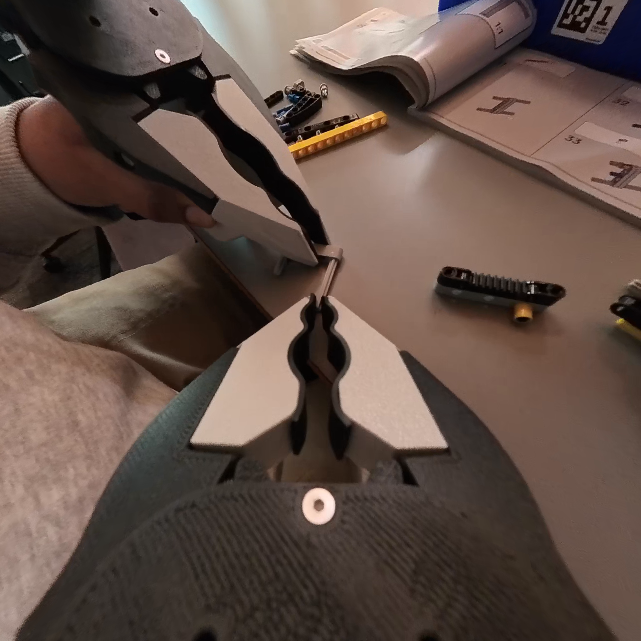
### what is distance of the surface at column 444, row 252 to the camera
about 163 millimeters

### Camera-to-surface at column 37, row 541 range?
about 85 millimeters

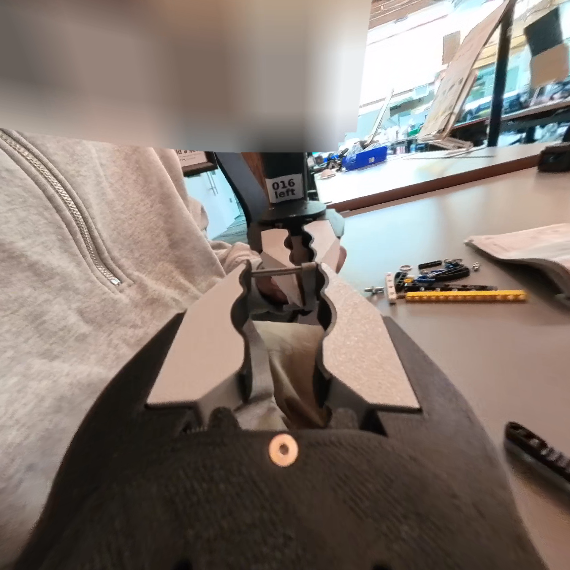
### what is distance of the surface at column 256, row 404 to the camera
about 203 millimeters

### Camera-to-surface at column 480, row 54 range?
about 912 millimeters

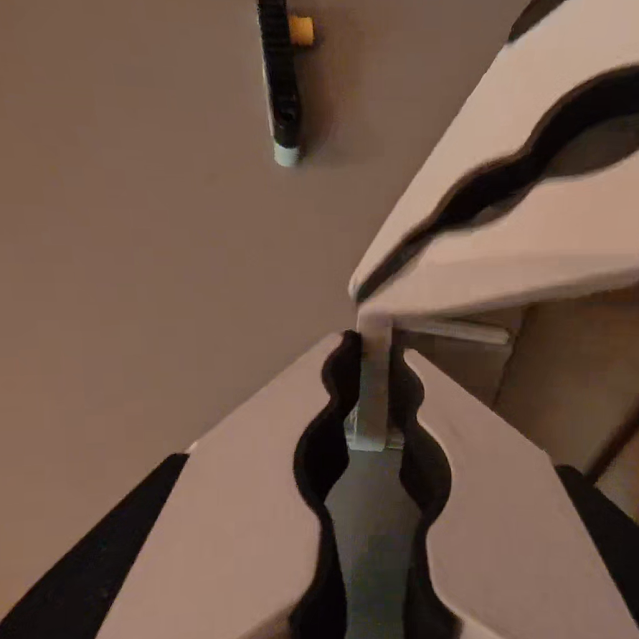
### what is distance of the surface at column 472, row 293 to the camera
about 126 millimeters

### Camera-to-surface at column 442, row 576 range?
about 70 millimeters

